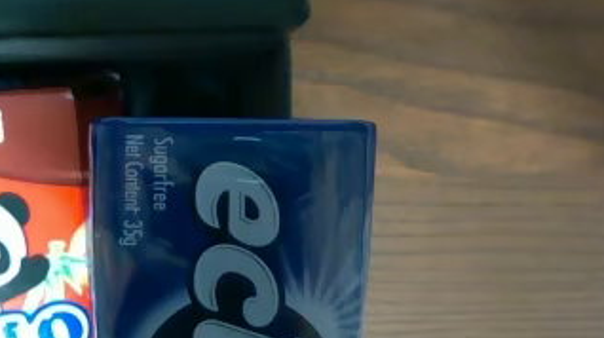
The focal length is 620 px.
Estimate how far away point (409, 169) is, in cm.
20.6
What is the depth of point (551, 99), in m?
0.208
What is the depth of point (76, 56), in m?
0.132
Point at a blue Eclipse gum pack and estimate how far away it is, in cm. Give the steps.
Position in the image: (232, 200)
Opposite edges: (97, 322), (359, 322)
Apparent size = 359 − 97 = 262 px
True size ≈ 3.4 cm
Depth = focal length × true size / apparent size = 620 × 3.4 / 262 = 8.0 cm
